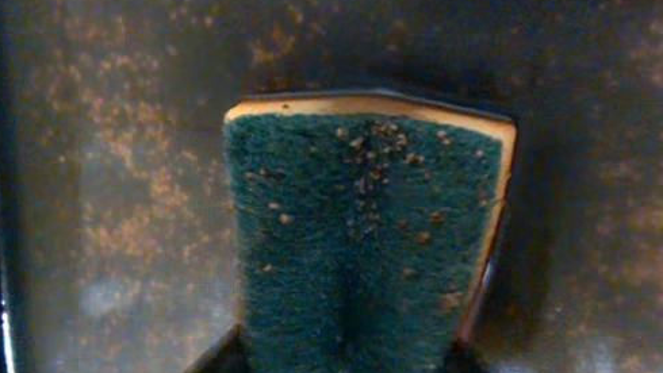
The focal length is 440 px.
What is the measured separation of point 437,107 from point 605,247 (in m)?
0.05

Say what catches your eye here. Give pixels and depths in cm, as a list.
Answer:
- green sponge (360, 272): 7.5 cm

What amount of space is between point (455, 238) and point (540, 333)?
45 millimetres

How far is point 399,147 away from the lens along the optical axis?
7.1 cm

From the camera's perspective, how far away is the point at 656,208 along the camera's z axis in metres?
0.09

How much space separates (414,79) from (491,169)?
33mm

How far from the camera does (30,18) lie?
0.11 metres

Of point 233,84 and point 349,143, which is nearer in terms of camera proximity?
point 349,143

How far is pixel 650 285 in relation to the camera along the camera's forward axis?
92mm

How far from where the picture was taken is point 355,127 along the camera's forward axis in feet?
0.23

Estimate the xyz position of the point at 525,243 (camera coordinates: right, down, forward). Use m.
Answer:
(0.043, 0.013, 0.096)

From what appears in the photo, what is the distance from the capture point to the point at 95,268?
11.8 centimetres

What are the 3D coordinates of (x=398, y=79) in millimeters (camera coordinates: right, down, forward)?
(15, -23, 95)

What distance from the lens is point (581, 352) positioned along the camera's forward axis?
97 millimetres

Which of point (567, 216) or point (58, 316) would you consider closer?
point (567, 216)

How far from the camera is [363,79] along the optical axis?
97 millimetres

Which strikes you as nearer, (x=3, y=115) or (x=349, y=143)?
(x=349, y=143)

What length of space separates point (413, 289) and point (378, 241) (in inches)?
0.40
